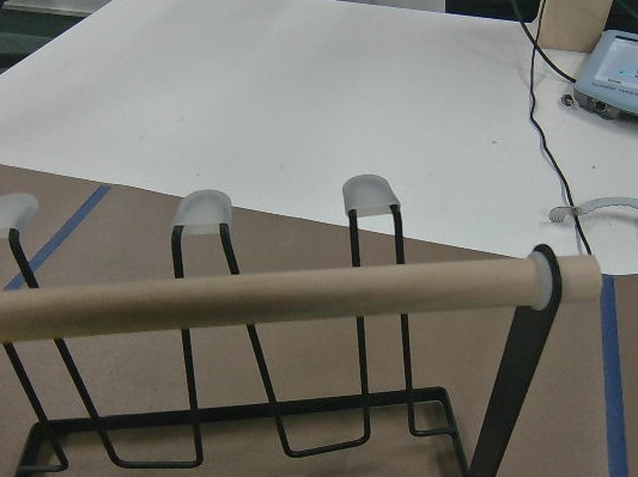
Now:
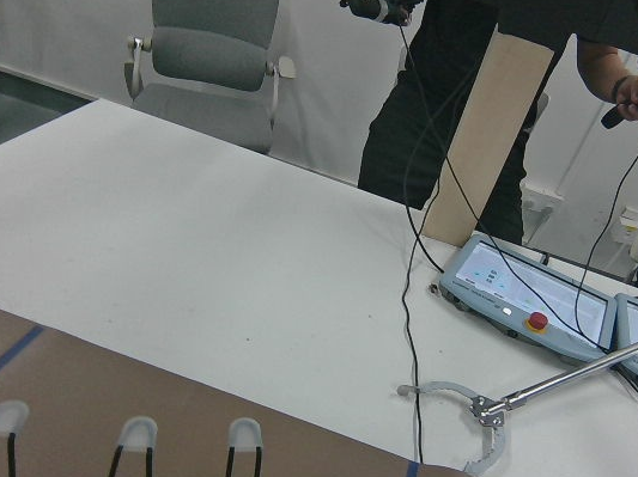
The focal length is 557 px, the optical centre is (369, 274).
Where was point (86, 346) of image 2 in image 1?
[161, 197]
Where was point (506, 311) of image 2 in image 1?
out of view
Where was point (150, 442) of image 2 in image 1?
[223, 218]
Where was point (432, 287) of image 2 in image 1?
[566, 99]
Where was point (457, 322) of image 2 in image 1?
[608, 132]
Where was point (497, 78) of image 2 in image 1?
out of view
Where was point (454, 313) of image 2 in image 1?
[601, 123]
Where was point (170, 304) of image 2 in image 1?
[258, 164]
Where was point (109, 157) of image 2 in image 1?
[164, 33]
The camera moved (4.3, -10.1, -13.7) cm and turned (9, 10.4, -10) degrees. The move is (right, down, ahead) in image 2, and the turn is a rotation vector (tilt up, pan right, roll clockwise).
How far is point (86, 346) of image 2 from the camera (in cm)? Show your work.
Same point in image 1: (161, 197)
Lens distortion: small
With the camera's turn undone = (161, 197) rotated by (-9, -10.4, 10) degrees = (51, 235)
Shift in y = 235 - 346 = -111 px
Pixels from centre = 235 - 274 = -39 px
Depth = (focal length * move down - pixels from centre * move ahead) / shift = (557 * (-10.1) - (-39) * (-13.7)) / (-111) = (-5625.7 - 534.3) / (-111) = -6160 / (-111) = 55.5 cm
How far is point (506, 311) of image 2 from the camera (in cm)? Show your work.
Same point in image 1: out of view, so can't triangulate
Estimated depth: about 93.0 cm
